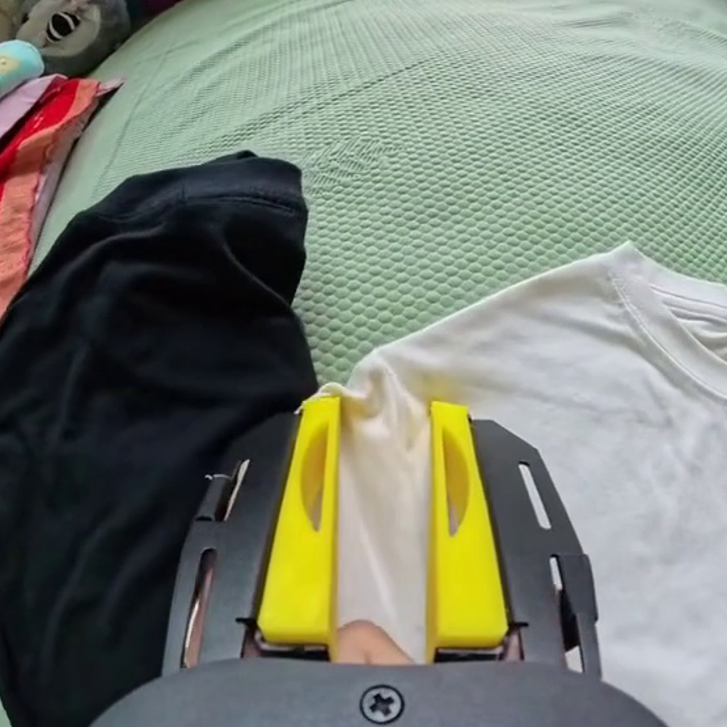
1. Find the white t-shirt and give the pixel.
(700, 469)
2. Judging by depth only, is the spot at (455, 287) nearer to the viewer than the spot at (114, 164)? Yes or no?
yes
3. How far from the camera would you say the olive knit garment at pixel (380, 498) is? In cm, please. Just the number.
olive knit garment not found
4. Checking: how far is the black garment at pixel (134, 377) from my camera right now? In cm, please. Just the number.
15.1
